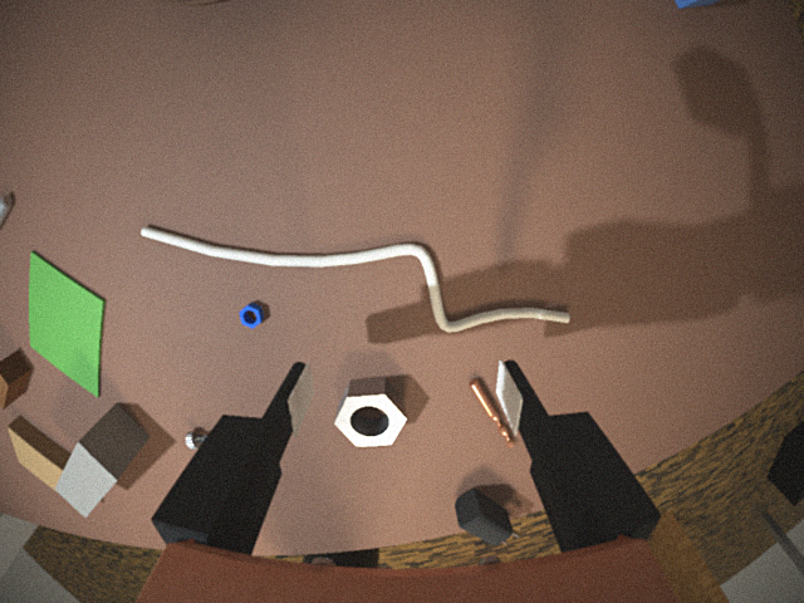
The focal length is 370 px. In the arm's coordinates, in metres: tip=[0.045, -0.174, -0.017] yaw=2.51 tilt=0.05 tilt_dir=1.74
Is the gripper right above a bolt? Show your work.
Bolt: pixel (195, 439)
Spot straight below the gripper: (402, 338)
Error right in the image ≈ -0.158 m
Error up in the image ≈ -0.079 m
Image right, in the arm's axes = (cos(yaw), sin(yaw)) = (cos(2.51), sin(2.51)) = (-0.807, 0.590)
Image up, in the arm's axes = (-sin(yaw), cos(yaw)) = (-0.590, -0.807)
Move = error right × image right + error up × image up = -0.158 × (-0.807, 0.590) + (-0.079) × (-0.590, -0.807) = (0.174, -0.029) m
New position = tip + move = (0.045, -0.174) + (0.174, -0.029) = (0.219, -0.203) m
Length of the move = √(0.174² + (-0.029)²) = 0.176 m
Lined up (within 0.02 m)? 0.176 ≥ 0.02, so no
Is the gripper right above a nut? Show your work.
Nut: pixel (371, 426)
Spot straight below the gripper: (402, 338)
Error right in the image ≈ -0.021 m
Error up in the image ≈ -0.059 m
Image right, in the arm's axes = (cos(yaw), sin(yaw)) = (cos(2.51), sin(2.51)) = (-0.807, 0.590)
Image up, in the arm's axes = (-sin(yaw), cos(yaw)) = (-0.590, -0.807)
Move = error right × image right + error up × image up = -0.021 × (-0.807, 0.590) + (-0.059) × (-0.590, -0.807) = (0.052, 0.035) m
New position = tip + move = (0.045, -0.174) + (0.052, 0.035) = (0.097, -0.139) m
Length of the move = √(0.052² + 0.035²) = 0.063 m
Lined up (within 0.02 m)? 0.063 ≥ 0.02, so no
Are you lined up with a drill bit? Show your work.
Drill bit: pixel (490, 411)
Spot straight below the gripper: (402, 338)
Error right in the image ≈ 0.058 m
Error up in the image ≈ -0.053 m
Image right, in the arm's axes = (cos(yaw), sin(yaw)) = (cos(2.51), sin(2.51)) = (-0.807, 0.590)
Image up, in the arm's axes = (-sin(yaw), cos(yaw)) = (-0.590, -0.807)
Move = error right × image right + error up × image up = 0.058 × (-0.807, 0.590) + (-0.053) × (-0.590, -0.807) = (-0.016, 0.077) m
New position = tip + move = (0.045, -0.174) + (-0.016, 0.077) = (0.029, -0.097) m
Length of the move = √((-0.016)² + 0.077²) = 0.079 m
Lined up (within 0.02 m)? 0.079 ≥ 0.02, so no
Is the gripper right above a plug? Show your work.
Plug: pixel (484, 518)
Spot straight below the gripper: (402, 338)
Error right in the image ≈ 0.058 m
Error up in the image ≈ -0.137 m
Image right, in the arm's axes = (cos(yaw), sin(yaw)) = (cos(2.51), sin(2.51)) = (-0.807, 0.590)
Image up, in the arm's axes = (-sin(yaw), cos(yaw)) = (-0.590, -0.807)
Move = error right × image right + error up × image up = 0.058 × (-0.807, 0.590) + (-0.137) × (-0.590, -0.807) = (0.034, 0.145) m
New position = tip + move = (0.045, -0.174) + (0.034, 0.145) = (0.079, -0.029) m
Length of the move = √(0.034² + 0.145²) = 0.149 m
Lined up (within 0.02 m)? 0.149 ≥ 0.02, so no
